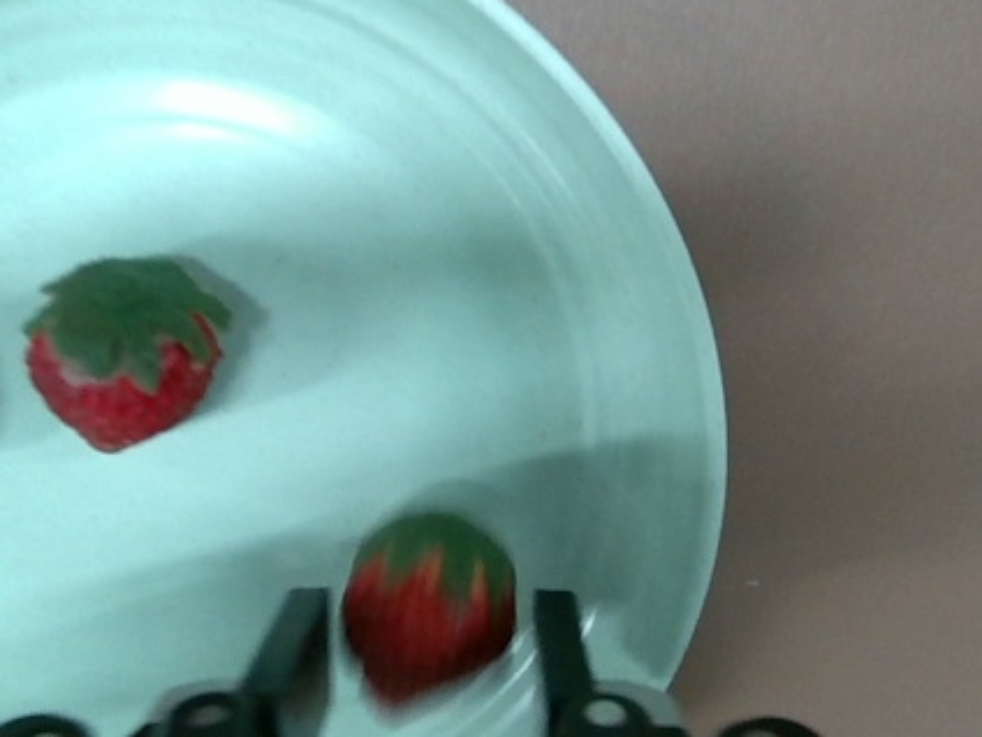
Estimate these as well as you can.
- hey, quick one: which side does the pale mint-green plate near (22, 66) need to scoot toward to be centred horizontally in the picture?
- Right.
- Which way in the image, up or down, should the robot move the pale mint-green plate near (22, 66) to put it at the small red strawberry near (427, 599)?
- Down.
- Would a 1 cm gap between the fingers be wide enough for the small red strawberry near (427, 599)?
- No.
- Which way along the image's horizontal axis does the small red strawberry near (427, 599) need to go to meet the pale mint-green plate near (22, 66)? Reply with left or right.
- Left.
